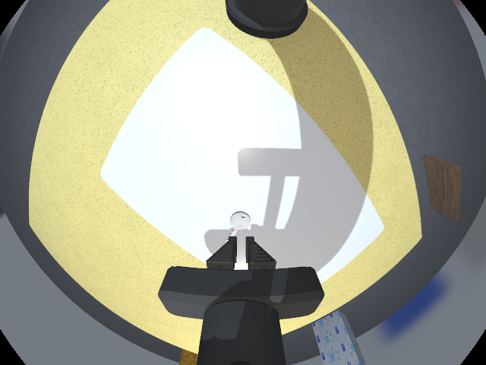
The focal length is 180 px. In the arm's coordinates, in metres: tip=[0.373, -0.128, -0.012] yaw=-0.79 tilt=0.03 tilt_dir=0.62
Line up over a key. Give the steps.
Key: at (239, 222)
Where the gripper would land: (241, 221)
Error right in the picture ≈ -0.001 m
Error up in the picture ≈ -0.001 m
Picture right, in the arm's axes = (cos(yaw), sin(yaw)) = (cos(-0.79), sin(-0.79)) = (0.704, -0.710)
Picture up, in the arm's axes = (-sin(yaw), cos(yaw)) = (0.710, 0.704)
Move = error right × picture right + error up × picture up = -0.001 × (0.704, -0.710) + (-0.001) × (0.710, 0.704) = (-0.001, 0.000) m
Target = tip + move = (0.373, -0.128) + (-0.001, 0.000) = (0.372, -0.128) m
Length of the move = √((-0.001)² + 0.000²) = 0.001 m
Lined up to begin with (within 0.02 m)? 0.001 < 0.02, so yes
